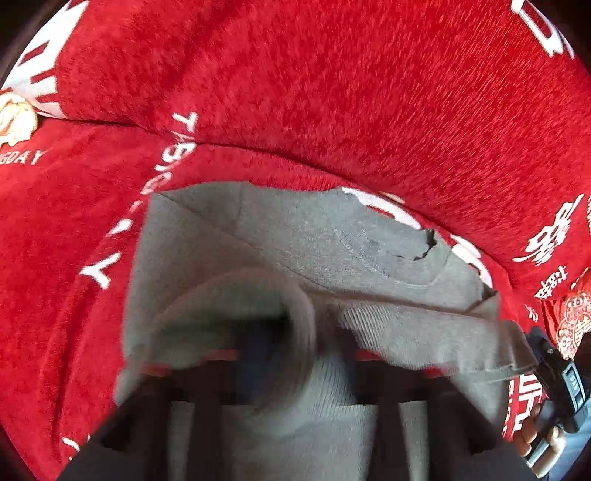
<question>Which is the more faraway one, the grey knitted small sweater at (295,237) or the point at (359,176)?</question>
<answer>The point at (359,176) is more distant.</answer>
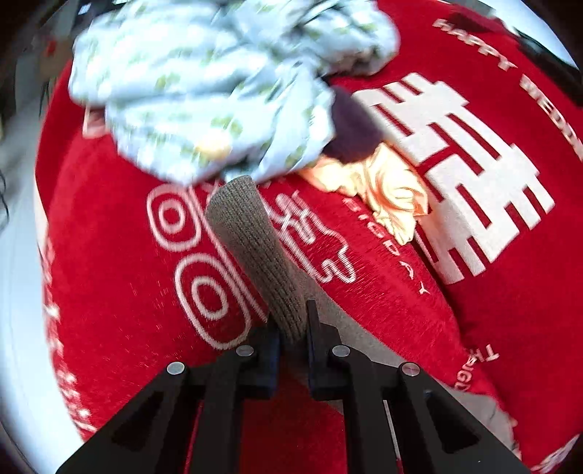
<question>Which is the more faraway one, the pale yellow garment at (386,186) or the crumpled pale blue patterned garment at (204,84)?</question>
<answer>The pale yellow garment is more distant.</answer>
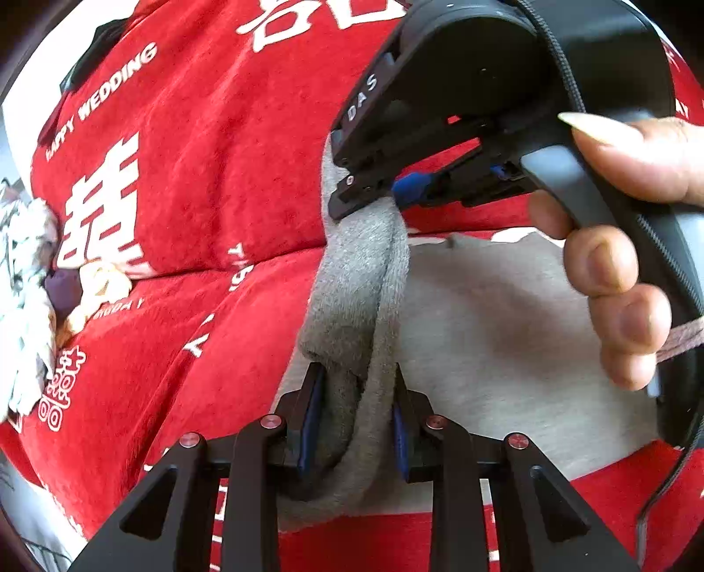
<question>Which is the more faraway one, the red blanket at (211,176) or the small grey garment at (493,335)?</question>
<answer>The red blanket is more distant.</answer>
